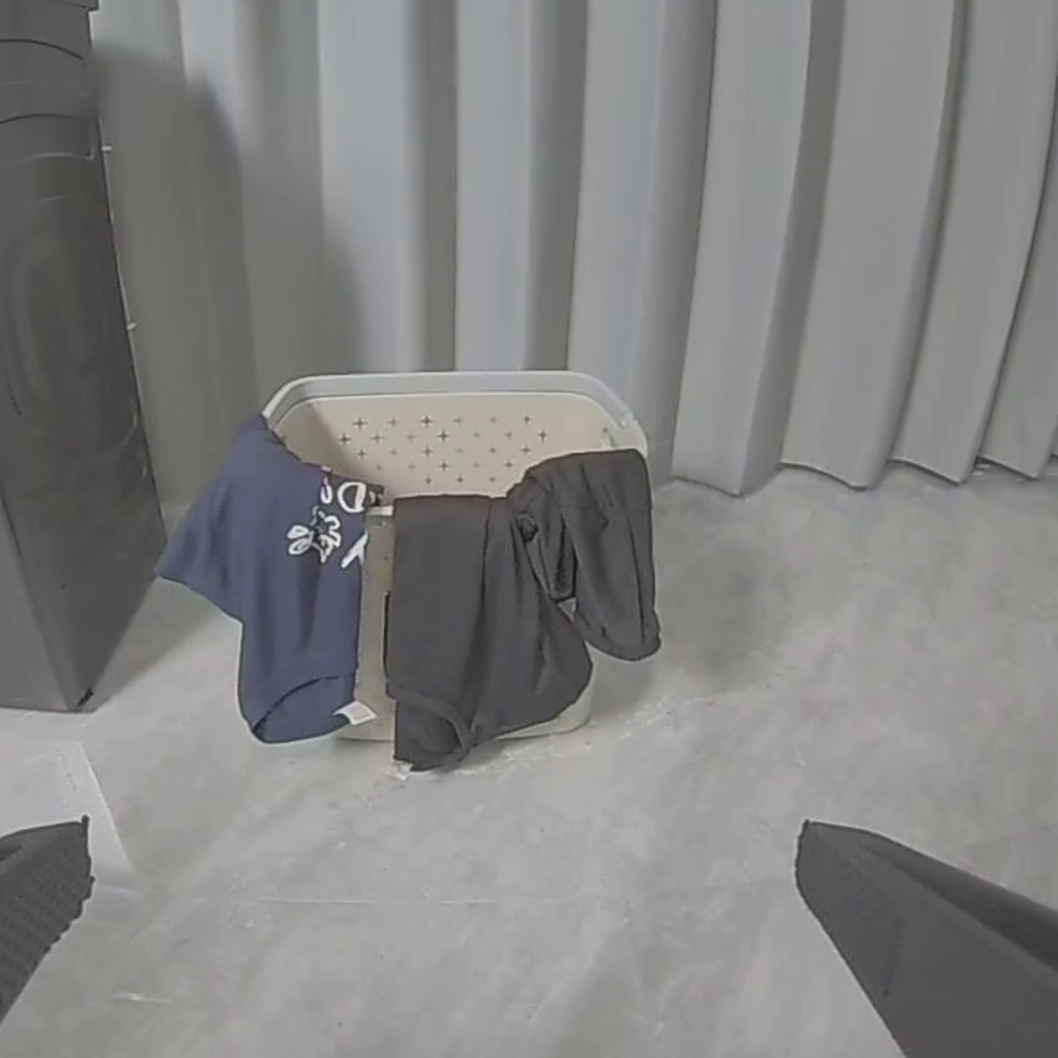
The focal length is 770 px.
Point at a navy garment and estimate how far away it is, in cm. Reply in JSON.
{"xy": [270, 547], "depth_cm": 66.8}
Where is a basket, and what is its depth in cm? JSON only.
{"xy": [397, 430], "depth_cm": 92.3}
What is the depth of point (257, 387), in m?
1.198
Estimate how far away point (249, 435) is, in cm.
74.0
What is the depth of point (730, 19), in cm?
102.1
